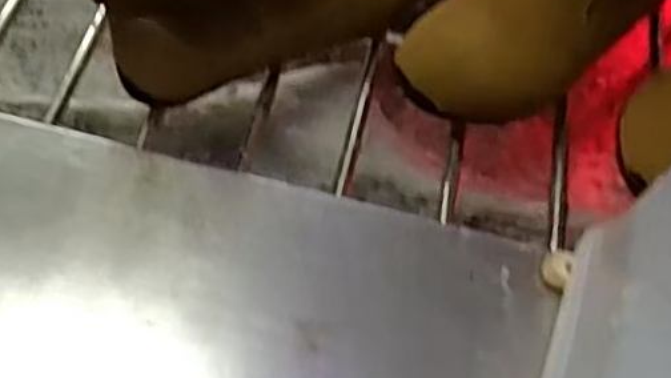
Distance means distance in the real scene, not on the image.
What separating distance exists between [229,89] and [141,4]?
0.589 ft

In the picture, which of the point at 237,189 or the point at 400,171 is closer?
the point at 237,189

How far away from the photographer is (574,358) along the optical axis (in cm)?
42.6

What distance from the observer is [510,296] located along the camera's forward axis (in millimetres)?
478

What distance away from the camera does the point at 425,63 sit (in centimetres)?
54.1

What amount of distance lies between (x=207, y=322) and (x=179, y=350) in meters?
0.023

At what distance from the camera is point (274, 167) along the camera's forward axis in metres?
0.659

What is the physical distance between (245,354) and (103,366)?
78 mm

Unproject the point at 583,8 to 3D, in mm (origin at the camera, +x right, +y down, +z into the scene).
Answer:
(165, -122, 555)

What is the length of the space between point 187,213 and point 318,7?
0.178 m

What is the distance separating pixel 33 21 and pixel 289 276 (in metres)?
0.465

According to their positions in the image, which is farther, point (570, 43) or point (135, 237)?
point (570, 43)

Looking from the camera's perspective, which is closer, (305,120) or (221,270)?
(221,270)

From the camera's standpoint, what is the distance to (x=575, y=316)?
45.0 cm

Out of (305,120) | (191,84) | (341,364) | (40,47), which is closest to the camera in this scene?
(341,364)

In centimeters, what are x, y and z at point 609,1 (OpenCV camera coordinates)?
(18.3, -12.8, 56.1)

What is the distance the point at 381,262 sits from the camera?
18.75 inches

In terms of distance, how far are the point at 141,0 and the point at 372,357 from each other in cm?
24.9

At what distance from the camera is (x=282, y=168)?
0.659 m

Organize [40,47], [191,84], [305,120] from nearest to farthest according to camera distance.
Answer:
[191,84] → [305,120] → [40,47]

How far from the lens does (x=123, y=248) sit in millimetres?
459

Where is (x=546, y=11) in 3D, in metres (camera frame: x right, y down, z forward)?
(0.139, -0.120, 0.549)

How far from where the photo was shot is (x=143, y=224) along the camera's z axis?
0.469 metres
